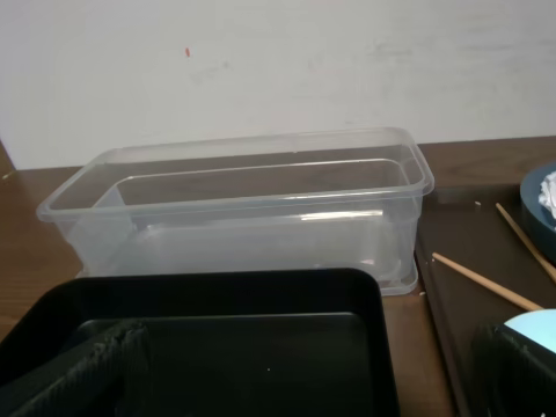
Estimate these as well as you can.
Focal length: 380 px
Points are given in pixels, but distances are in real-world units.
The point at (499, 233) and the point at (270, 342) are 25.5cm apart.
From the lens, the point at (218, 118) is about 60.6cm away.
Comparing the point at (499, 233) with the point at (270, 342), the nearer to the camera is the point at (270, 342).
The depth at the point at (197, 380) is 27.5cm.
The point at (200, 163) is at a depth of 42.5cm.
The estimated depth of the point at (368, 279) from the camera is 28.7cm.
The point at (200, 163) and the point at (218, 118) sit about 20.4cm from each other.
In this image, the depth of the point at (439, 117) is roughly 56.9cm.
